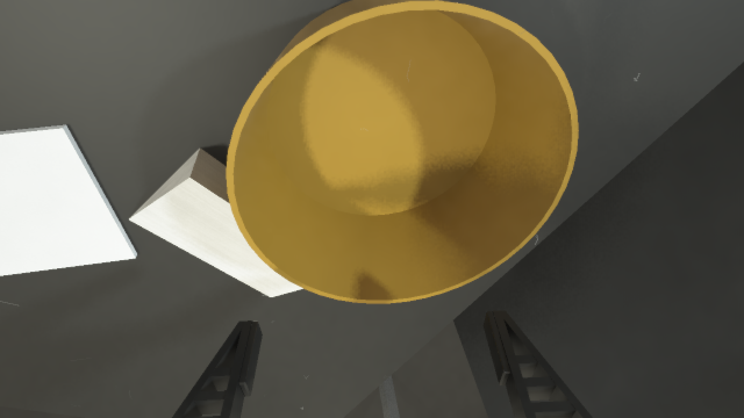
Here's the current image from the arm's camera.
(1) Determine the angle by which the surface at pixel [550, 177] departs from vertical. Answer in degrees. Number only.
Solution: 9
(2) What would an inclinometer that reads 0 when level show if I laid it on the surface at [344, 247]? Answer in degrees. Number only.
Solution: 81
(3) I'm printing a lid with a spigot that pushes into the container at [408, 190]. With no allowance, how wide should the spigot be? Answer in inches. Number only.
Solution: 4.4
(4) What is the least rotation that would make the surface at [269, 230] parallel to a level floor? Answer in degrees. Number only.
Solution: 81
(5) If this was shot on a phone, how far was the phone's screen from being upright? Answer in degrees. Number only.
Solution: 51
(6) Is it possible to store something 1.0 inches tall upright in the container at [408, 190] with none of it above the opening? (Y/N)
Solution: Y
